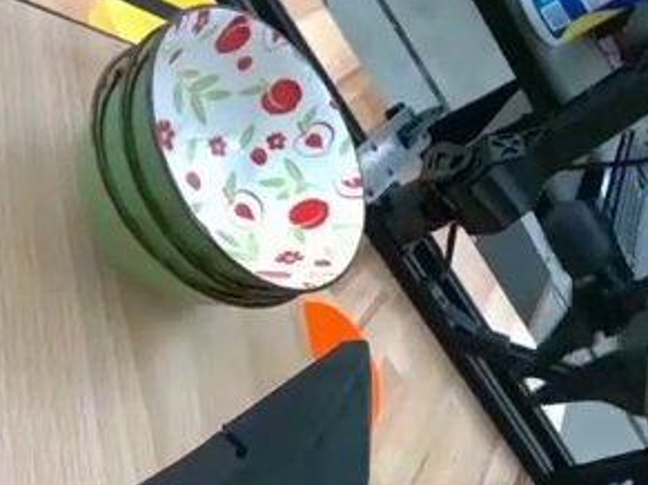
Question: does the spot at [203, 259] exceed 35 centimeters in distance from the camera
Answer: no

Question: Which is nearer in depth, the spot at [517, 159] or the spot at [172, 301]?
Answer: the spot at [172, 301]

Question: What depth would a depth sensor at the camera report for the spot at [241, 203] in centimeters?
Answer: 34.0 centimeters

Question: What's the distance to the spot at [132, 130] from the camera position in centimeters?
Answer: 26.8 centimeters

